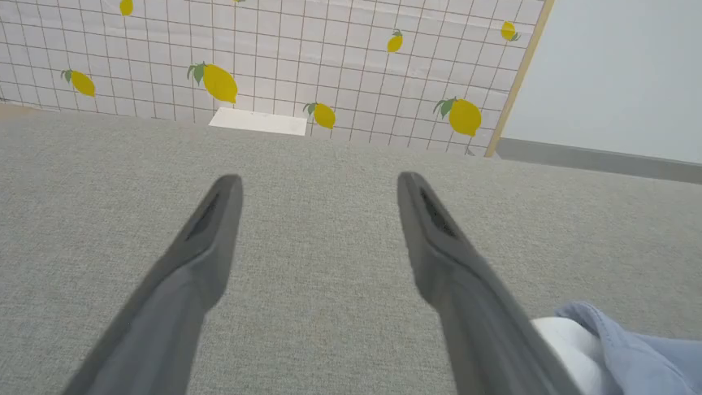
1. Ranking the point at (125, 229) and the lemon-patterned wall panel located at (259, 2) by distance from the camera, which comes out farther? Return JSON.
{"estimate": "lemon-patterned wall panel located at (259, 2)"}
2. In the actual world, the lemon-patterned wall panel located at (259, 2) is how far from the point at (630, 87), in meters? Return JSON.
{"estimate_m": 1.02}
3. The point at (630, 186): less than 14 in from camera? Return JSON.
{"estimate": false}
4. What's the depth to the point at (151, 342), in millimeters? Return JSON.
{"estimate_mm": 64}
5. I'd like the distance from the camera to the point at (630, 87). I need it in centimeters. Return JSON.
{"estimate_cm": 112}
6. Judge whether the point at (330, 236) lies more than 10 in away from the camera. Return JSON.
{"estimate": true}
